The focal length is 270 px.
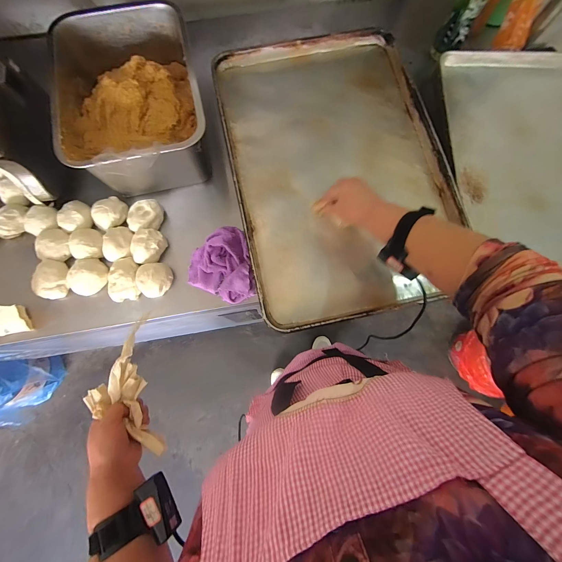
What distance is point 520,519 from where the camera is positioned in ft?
0.471

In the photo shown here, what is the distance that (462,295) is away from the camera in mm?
307

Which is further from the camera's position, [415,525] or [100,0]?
[100,0]

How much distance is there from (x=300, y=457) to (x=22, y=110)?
784 mm

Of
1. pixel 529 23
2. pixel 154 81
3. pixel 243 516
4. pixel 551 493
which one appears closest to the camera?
pixel 551 493

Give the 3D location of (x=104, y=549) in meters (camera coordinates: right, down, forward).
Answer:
(-0.207, 0.314, 0.310)

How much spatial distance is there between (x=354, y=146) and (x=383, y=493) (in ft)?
1.825

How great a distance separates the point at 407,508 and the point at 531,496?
69 millimetres

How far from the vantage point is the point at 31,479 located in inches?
47.79

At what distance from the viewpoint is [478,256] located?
0.293m

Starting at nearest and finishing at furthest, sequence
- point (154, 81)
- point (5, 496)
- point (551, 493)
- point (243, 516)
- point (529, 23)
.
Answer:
point (551, 493), point (243, 516), point (154, 81), point (529, 23), point (5, 496)

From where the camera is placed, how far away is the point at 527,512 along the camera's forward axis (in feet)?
0.471

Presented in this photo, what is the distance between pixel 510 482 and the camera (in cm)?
15.6

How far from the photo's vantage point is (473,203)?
0.592 meters

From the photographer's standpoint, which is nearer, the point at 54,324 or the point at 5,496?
the point at 54,324

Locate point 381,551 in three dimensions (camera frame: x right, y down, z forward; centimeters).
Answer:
(5.9, 16.0, 15.6)

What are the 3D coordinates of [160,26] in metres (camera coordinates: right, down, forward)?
(-0.257, -0.544, 0.566)

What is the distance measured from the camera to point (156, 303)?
577 millimetres

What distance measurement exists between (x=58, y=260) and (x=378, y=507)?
2.234 ft

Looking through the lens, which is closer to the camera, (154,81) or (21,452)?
(154,81)

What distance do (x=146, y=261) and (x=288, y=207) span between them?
31.6 cm

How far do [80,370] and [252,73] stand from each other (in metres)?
1.477

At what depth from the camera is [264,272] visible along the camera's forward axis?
0.492 metres
